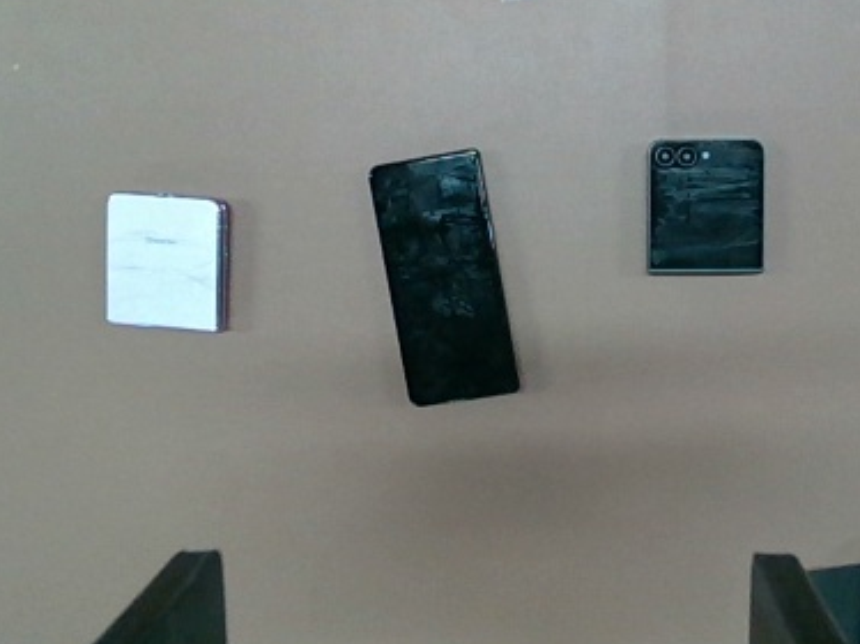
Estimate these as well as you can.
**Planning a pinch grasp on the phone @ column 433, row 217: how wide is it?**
~2.7 inches

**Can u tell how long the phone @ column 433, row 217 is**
~6.2 inches

